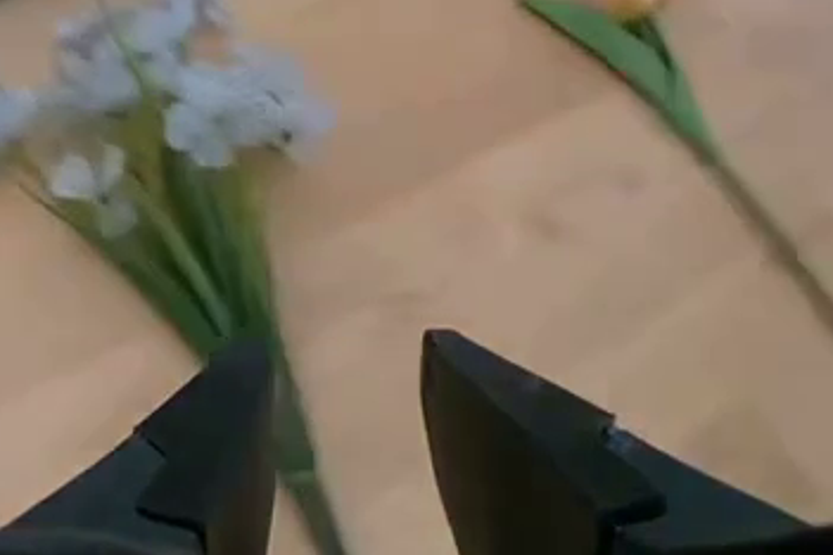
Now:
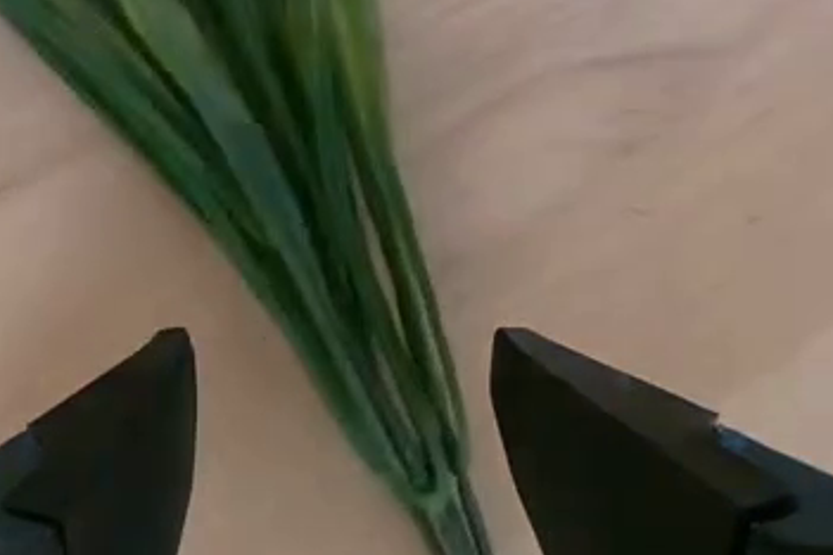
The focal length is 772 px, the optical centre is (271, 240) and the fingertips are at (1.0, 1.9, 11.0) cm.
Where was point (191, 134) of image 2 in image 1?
[198, 323]
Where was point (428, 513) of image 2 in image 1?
[300, 497]
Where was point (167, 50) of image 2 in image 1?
[191, 287]
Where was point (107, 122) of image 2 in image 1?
[164, 319]
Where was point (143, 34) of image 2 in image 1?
[189, 277]
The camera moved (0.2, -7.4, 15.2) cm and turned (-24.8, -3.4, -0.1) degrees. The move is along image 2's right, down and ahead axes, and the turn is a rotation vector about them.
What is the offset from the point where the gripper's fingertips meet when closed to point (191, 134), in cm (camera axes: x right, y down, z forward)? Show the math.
Same point in image 1: (198, 323)
Lens distortion: small
Corrected for the turn = (198, 323) rotated by (24.8, 3.4, 0.1) degrees = (242, -21)
Parallax in y = -21 - 134 = -155 px
Pixels from centre = -21 - 240 = -261 px
Depth = (focal length · move down - pixels from centre · move ahead) / parallax = (772 · (-7.4) - (-261) · 15.2) / (-155) = (-5712.8 - (-3967.2)) / (-155) = -1745.6 / (-155) = 11.3 cm
Right of the camera = (x - centre x) · depth / focal length = (191 - 271) · 11.3 / 772 = -1.2 cm
Down from the camera = (y - centre y) · depth / focal length = (134 - 240) · 11.3 / 772 = -1.6 cm
From the fingertips = (right, down, depth) - fingertips = (-1.2, -1.6, 11.3) - (1.0, 1.9, 11.0) = (-2.2, -3.5, 0.3) cm
Between the fingers? no
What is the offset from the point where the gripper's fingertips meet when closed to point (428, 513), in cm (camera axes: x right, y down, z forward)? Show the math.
Same point in image 1: (300, 497)
Lens distortion: small
Corrected for the turn = (300, 497) rotated by (24.8, 3.4, 0.1) degrees = (344, 154)
Parallax in y = 154 - 513 = -359 px
Pixels from centre = 154 - 240 = -86 px
Depth = (focal length · move down - pixels from centre · move ahead) / parallax = (772 · (-7.4) - (-86) · 15.2) / (-359) = (-5712.8 - (-1307.2)) / (-359) = -4405.6 / (-359) = 12.3 cm
Right of the camera = (x - centre x) · depth / focal length = (428 - 271) · 12.3 / 772 = 2.5 cm
Down from the camera = (y - centre y) · depth / focal length = (513 - 240) · 12.3 / 772 = 4.3 cm
From the fingertips = (right, down, depth) - fingertips = (2.5, 4.3, 12.3) - (1.0, 1.9, 11.0) = (1.5, 2.4, 1.3) cm
Between the fingers? no
